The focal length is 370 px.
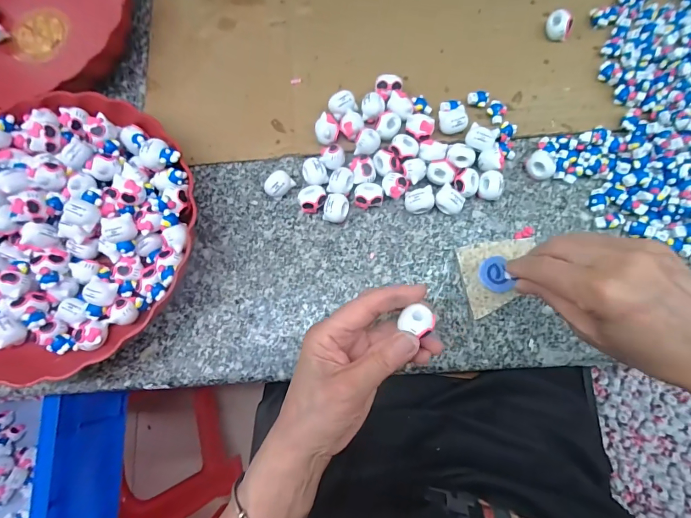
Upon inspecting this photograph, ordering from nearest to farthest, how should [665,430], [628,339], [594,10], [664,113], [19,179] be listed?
1. [628,339]
2. [19,179]
3. [664,113]
4. [594,10]
5. [665,430]

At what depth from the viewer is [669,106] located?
1.101 ft

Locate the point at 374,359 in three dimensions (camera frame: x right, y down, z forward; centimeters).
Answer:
(1.9, 6.4, 23.4)

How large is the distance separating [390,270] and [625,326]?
174 millimetres

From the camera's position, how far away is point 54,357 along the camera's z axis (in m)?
0.307

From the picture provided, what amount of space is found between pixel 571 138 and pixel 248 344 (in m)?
0.347

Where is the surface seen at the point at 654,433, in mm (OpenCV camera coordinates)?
(735, 416, 876)

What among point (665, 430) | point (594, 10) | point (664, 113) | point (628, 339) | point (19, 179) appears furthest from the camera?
point (665, 430)

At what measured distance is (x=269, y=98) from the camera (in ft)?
1.213

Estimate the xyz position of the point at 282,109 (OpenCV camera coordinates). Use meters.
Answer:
(-0.063, -0.149, 0.367)

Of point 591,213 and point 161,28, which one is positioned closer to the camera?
point 591,213

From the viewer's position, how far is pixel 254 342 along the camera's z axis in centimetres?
32.1

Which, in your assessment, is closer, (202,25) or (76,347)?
(76,347)

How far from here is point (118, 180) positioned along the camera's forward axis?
30.2 cm

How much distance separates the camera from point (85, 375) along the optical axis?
321mm

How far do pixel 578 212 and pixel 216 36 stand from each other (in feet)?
1.314

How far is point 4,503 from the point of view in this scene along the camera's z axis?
517 mm

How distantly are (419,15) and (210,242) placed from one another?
1.032 ft

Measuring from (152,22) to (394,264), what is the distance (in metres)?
0.368

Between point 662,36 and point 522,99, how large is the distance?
150 millimetres

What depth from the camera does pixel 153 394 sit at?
1017mm

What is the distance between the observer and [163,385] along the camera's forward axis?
317 millimetres
